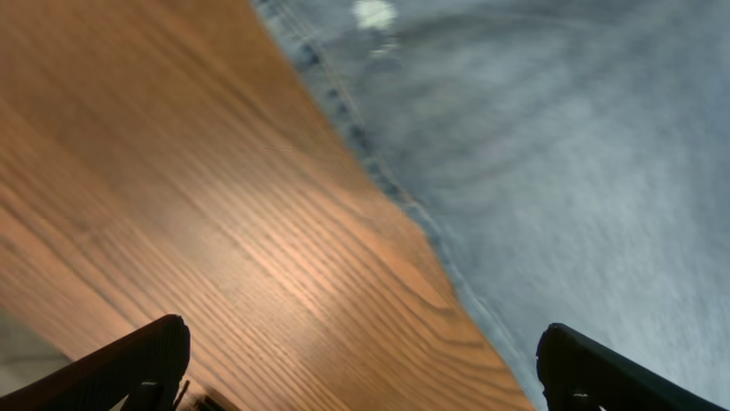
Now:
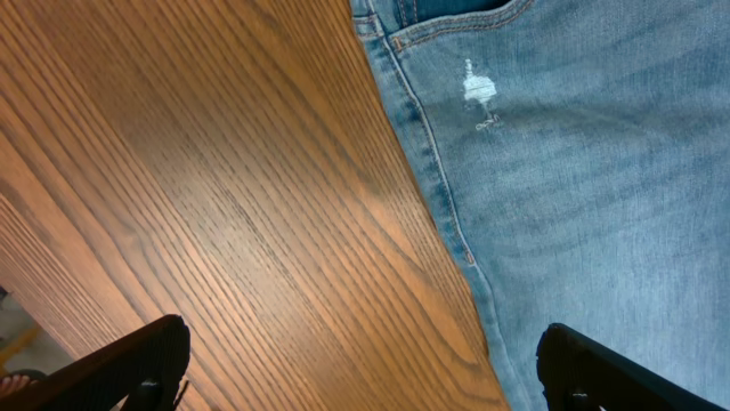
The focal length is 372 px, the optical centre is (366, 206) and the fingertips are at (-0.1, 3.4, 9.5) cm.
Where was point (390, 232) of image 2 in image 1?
[327, 186]
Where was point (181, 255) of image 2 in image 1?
[136, 244]
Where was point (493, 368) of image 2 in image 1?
[464, 309]
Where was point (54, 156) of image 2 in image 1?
out of view
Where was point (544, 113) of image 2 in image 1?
[447, 25]
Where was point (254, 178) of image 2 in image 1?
[183, 157]
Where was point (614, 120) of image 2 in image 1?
[527, 17]
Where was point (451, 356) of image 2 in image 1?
[420, 304]
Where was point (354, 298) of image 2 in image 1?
[308, 260]
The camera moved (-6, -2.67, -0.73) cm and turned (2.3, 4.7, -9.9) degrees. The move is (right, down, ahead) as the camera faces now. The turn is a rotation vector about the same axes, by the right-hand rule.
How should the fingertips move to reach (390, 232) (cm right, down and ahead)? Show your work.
Same point in image 1: (327, 186)
Lens distortion: small
With the camera's turn undone = (327, 186) rotated by (-2.3, -4.7, 9.9) degrees = (299, 192)
Shift in x = 299 − 390 = -91 px
Pixels from centre = 299 − 366 = -67 px
Depth = (focal length × move right − pixels from centre × move ahead) / shift = (372 × (-6) − (-67) × (-0.73)) / (-91) = (-2232 − 48.91) / (-91) = -2280.91 / (-91) = 25.1 cm
Right of the camera = (x − centre x) × depth / focal length = (390 − 366) × 25.1 / 372 = 1.6 cm
Down from the camera = (y − centre y) × depth / focal length = (232 − 206) × 25.1 / 372 = 1.8 cm
From the fingertips = (right, down, depth) − fingertips = (1.6, 1.8, 25.1) − (-0.1, 3.4, 9.5) = (1.7, -1.6, 15.6) cm
If I closed now, would that point be between the fingertips? no
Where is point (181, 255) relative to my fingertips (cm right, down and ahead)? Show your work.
Same point in image 1: (136, 244)
Lens distortion: small
With the camera's turn undone = (136, 244) rotated by (-2.3, -4.7, 9.9) degrees = (86, 216)
Shift in x = 86 − 181 = -95 px
Pixels from centre = 86 − 366 = -280 px
Depth = (focal length × move right − pixels from centre × move ahead) / shift = (372 × (-6) − (-280) × (-0.73)) / (-95) = (-2232 − 204.4) / (-95) = -2436.4 / (-95) = 25.6 cm
Right of the camera = (x − centre x) × depth / focal length = (181 − 366) × 25.6 / 372 = -12.7 cm
Down from the camera = (y − centre y) × depth / focal length = (255 − 206) × 25.6 / 372 = 3.4 cm
From the fingertips = (right, down, depth) − fingertips = (-12.7, 3.4, 25.6) − (-0.1, 3.4, 9.5) = (-12.6, 0.0, 16.1) cm
If I closed now, would that point be between the fingertips? no
